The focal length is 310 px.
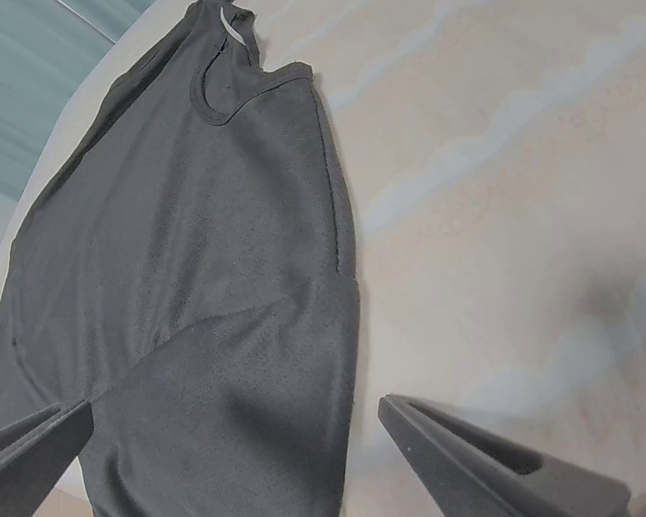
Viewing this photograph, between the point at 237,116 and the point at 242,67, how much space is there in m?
0.054

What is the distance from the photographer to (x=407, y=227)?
119 millimetres

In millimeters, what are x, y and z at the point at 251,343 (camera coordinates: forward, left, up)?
(121, 27, -34)

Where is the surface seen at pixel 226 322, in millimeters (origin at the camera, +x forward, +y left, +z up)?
(131, 41, -28)

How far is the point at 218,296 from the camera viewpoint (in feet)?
0.457

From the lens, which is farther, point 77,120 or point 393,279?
point 77,120

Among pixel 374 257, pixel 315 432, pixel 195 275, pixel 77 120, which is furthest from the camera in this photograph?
pixel 77 120

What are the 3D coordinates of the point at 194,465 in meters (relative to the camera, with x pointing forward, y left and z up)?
(0.106, 0.046, -0.084)

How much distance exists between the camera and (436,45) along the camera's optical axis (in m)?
0.142

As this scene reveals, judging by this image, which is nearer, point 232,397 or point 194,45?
point 232,397

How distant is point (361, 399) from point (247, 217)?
97mm

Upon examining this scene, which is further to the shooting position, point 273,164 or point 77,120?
point 77,120

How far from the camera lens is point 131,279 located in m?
0.179

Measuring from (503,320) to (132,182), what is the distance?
0.903ft

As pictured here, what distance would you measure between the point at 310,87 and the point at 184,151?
107 millimetres

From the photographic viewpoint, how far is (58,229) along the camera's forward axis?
30.6cm

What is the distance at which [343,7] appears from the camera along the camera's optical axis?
194 mm

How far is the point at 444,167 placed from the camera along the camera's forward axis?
0.120 metres

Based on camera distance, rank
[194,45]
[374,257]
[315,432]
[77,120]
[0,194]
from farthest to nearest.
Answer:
[0,194]
[77,120]
[194,45]
[374,257]
[315,432]

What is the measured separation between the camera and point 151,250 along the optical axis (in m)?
0.181

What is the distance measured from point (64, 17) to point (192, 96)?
1.660 metres

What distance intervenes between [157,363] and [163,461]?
0.048 m

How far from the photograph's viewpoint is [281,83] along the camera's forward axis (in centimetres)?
17.7
